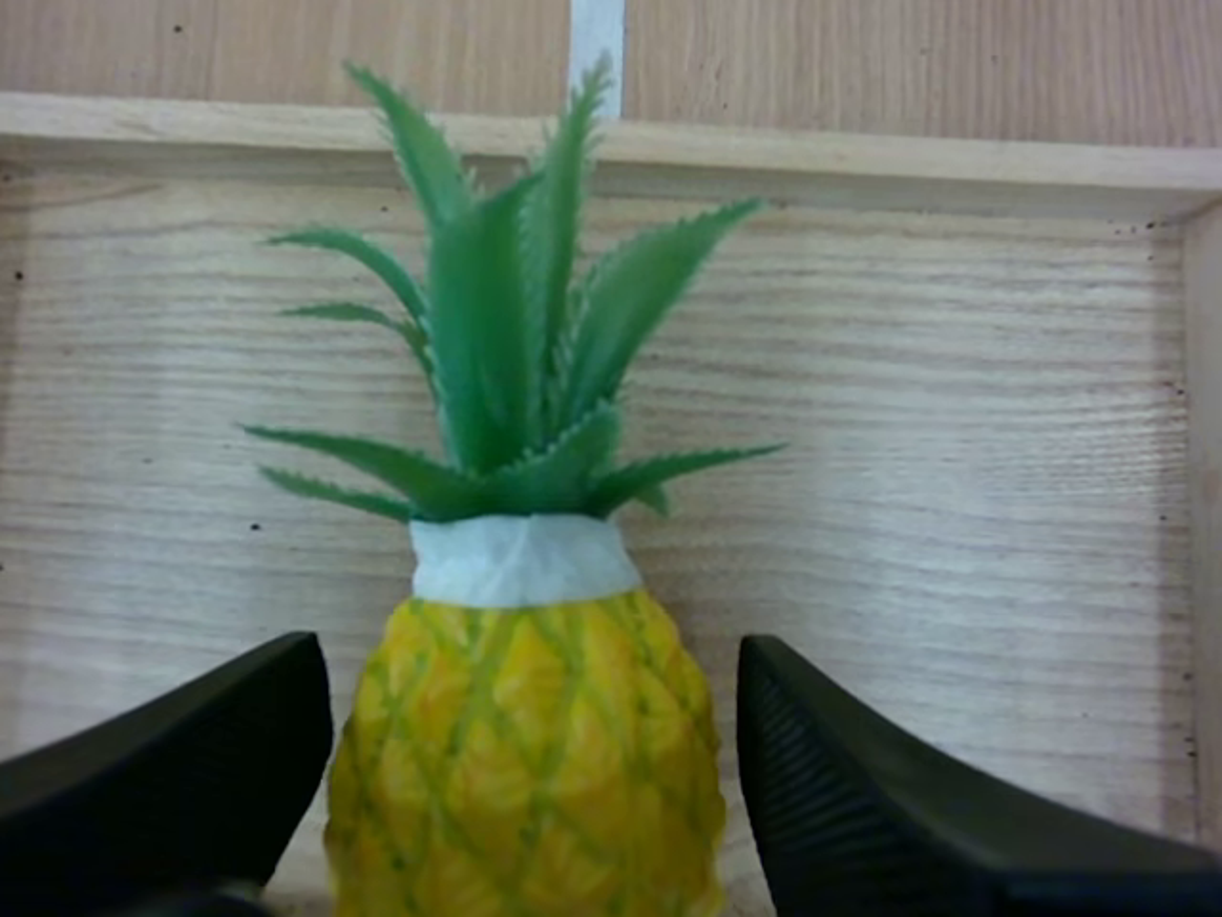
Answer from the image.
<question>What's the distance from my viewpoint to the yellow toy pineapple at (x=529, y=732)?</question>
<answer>It's 8.8 centimetres away.</answer>
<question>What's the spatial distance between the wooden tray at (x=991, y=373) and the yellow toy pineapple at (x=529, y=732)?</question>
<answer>Just about 11.6 centimetres.</answer>
